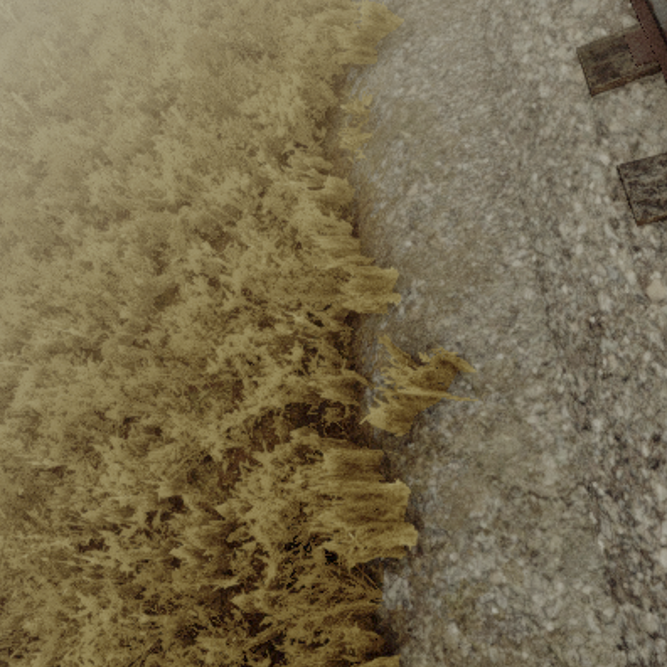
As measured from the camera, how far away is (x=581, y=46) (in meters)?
3.50

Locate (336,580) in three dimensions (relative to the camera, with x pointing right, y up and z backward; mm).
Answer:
(25, -1439, -3166)

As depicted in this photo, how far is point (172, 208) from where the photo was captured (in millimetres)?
5939

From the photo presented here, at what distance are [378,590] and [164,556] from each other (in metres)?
1.81

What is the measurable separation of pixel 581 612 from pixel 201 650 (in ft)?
8.14

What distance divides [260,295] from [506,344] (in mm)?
2108

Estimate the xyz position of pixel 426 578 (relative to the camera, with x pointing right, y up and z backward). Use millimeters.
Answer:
(518, -1337, -2937)

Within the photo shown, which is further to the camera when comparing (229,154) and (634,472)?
(229,154)

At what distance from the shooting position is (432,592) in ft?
9.49

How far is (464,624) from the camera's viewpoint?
2718 mm

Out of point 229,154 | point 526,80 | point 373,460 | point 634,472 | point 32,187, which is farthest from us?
point 32,187

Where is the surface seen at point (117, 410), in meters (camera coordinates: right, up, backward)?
(-1.73, -0.62, -4.44)

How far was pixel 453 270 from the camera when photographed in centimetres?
352

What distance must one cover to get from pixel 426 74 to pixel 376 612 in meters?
3.96

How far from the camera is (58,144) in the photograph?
7.07m

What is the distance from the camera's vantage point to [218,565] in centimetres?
392

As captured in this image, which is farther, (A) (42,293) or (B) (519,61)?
(A) (42,293)

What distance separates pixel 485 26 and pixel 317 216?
79.6 inches

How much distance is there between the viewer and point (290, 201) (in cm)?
485

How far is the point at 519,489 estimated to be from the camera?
111 inches

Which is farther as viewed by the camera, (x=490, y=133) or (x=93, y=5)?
(x=93, y=5)

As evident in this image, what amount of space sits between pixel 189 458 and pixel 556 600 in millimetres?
2797

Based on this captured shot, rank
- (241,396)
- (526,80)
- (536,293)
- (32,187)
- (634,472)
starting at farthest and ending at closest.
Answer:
(32,187) → (241,396) → (526,80) → (536,293) → (634,472)
